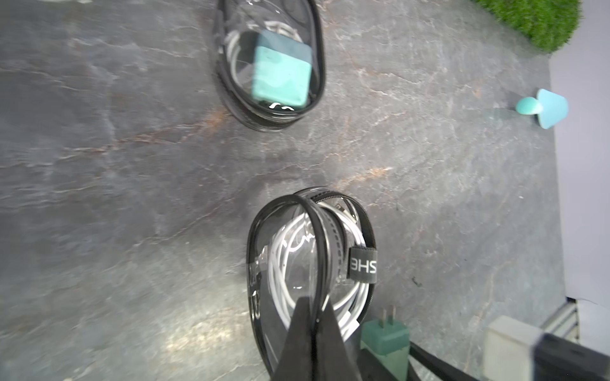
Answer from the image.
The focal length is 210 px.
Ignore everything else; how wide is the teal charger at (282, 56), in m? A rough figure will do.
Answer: 0.04m
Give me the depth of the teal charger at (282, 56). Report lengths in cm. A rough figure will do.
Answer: 15cm
